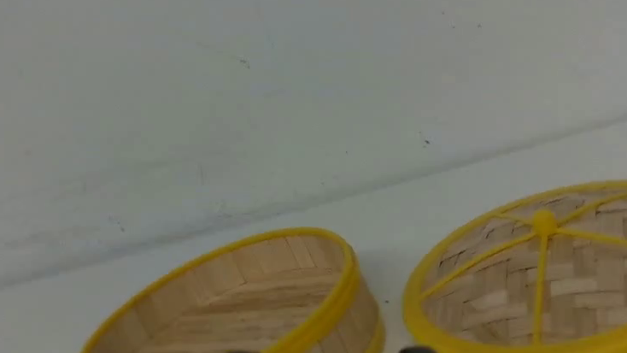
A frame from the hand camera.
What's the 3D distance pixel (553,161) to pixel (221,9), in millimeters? roughly 380 mm
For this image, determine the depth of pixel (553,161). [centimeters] roughly 75 cm
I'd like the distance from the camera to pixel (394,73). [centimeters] roughly 82 cm
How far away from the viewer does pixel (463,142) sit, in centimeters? roughly 83 cm
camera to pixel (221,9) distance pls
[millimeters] roughly 842 mm
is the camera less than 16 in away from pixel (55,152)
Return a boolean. false
